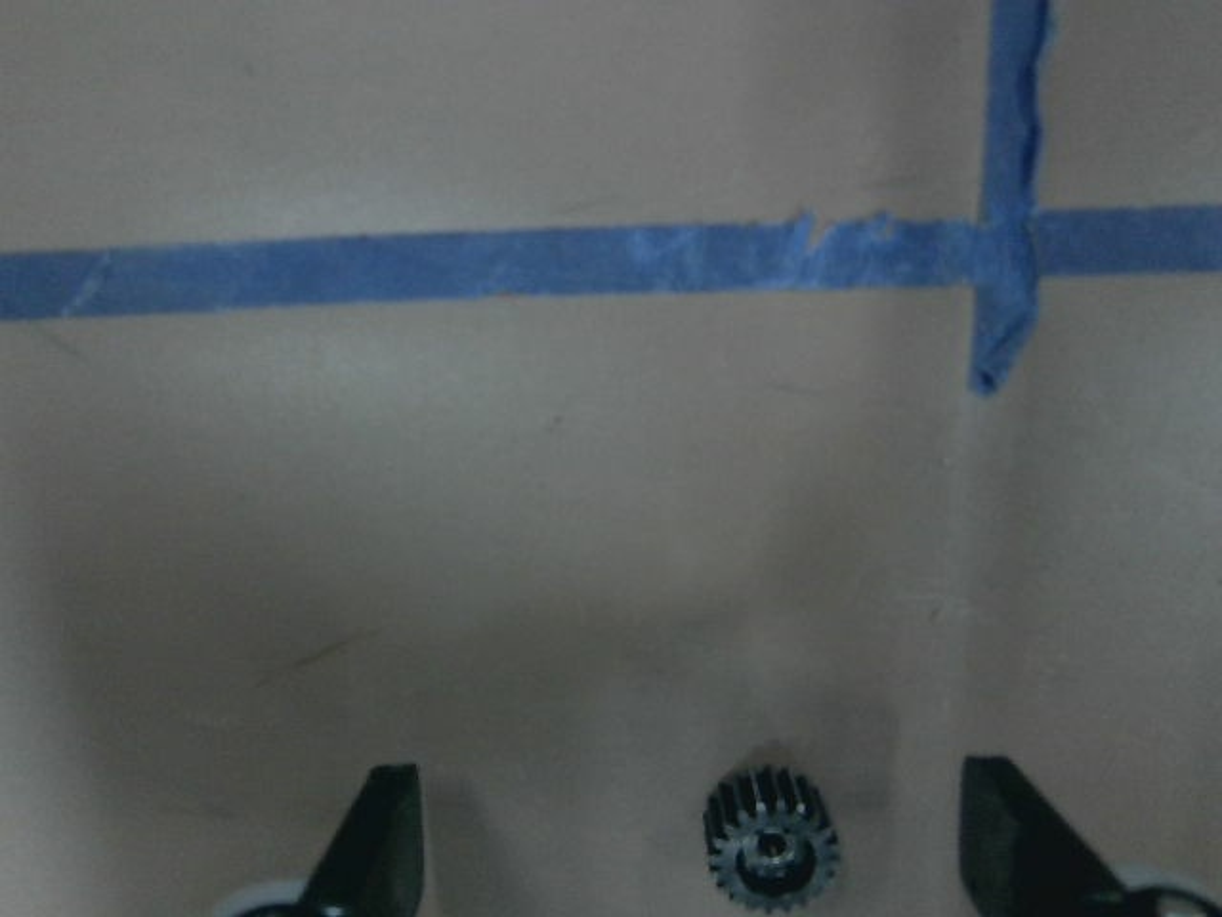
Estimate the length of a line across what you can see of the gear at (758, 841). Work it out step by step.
Real size: about 2.1 cm
Edge pixels: (707, 848), (835, 832)
Size in the image = sqrt((835 - 707)^2 + (848 - 832)^2) = 129 px
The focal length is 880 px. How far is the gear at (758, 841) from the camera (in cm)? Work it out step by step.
Depth = focal length * real size / size in the image = 880 * 2.1 / 129 = 14.3 cm
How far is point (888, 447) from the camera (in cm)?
14.0
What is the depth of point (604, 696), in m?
0.149
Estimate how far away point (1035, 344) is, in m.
0.136
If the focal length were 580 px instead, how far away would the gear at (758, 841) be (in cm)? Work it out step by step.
Depth = focal length * real size / size in the image = 580 * 2.1 / 129 = 9.4 cm
